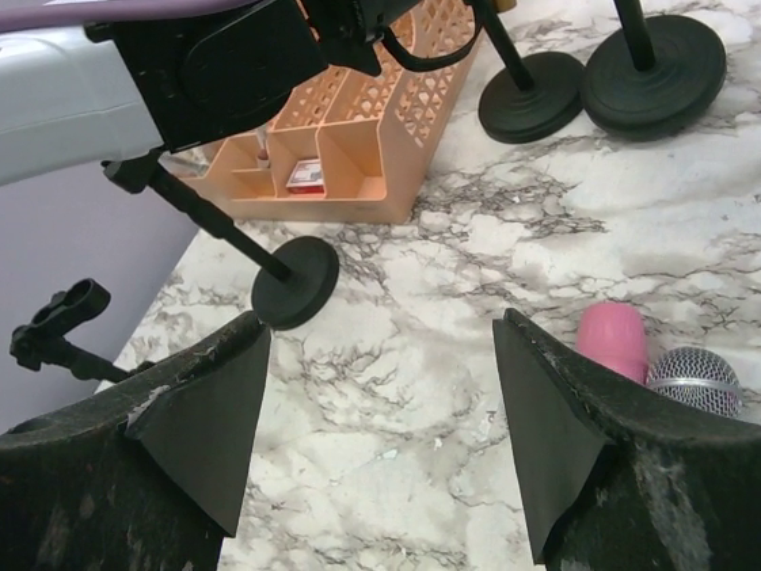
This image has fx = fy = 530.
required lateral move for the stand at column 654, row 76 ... right
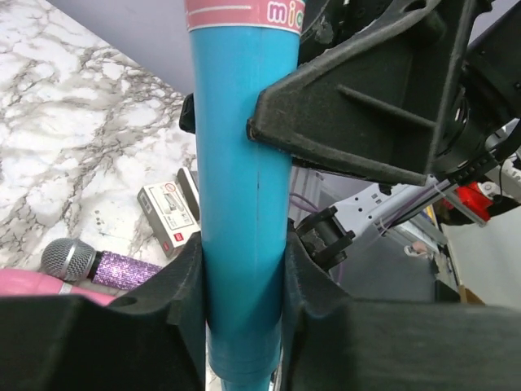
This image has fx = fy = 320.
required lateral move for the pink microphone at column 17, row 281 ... left
